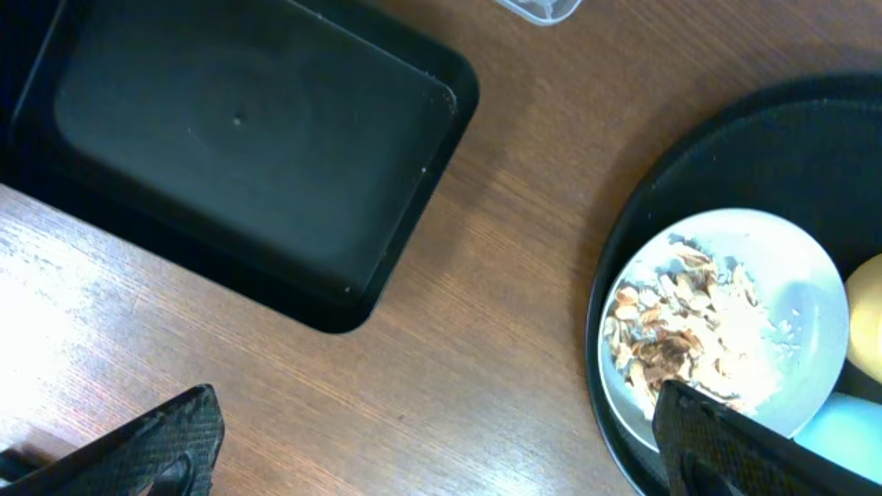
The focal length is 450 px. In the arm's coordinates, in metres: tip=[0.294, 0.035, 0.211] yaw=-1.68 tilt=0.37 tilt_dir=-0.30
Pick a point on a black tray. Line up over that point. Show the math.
Black tray: pixel (782, 157)
Where the gripper would land: (417, 267)
Gap right in the picture ≈ 0.267 m
Gap up in the picture ≈ 0.083 m
Picture right, in the arm's axes = (cos(yaw), sin(yaw)) = (cos(-1.68), sin(-1.68)) = (-0.109, -0.994)
Picture up, in the arm's axes = (-sin(yaw), cos(yaw)) = (0.994, -0.109)
Move = gap right × picture right + gap up × picture up = 0.267 × (-0.109, -0.994) + 0.083 × (0.994, -0.109) = (0.053, -0.274) m
Goal = tip + move = (0.294, 0.035) + (0.053, -0.274) = (0.347, -0.239) m
Length of the move = √(0.053² + (-0.274)²) = 0.279 m
Lined up before the move (within 0.02 m)? 0.279 ≥ 0.02, so no
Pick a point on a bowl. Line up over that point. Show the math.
Bowl: pixel (746, 236)
Where the gripper would land: (417, 267)
Gap right in the picture ≈ 0.238 m
Gap up in the picture ≈ 0.025 m
Picture right, in the arm's axes = (cos(yaw), sin(yaw)) = (cos(-1.68), sin(-1.68)) = (-0.109, -0.994)
Picture up, in the arm's axes = (-sin(yaw), cos(yaw)) = (0.994, -0.109)
Move = gap right × picture right + gap up × picture up = 0.238 × (-0.109, -0.994) + 0.025 × (0.994, -0.109) = (-0.001, -0.239) m
Goal = tip + move = (0.294, 0.035) + (-0.001, -0.239) = (0.293, -0.204) m
Length of the move = √((-0.001)² + (-0.239)²) = 0.239 m
Lined up before the move (within 0.02 m)? 0.239 ≥ 0.02, so no
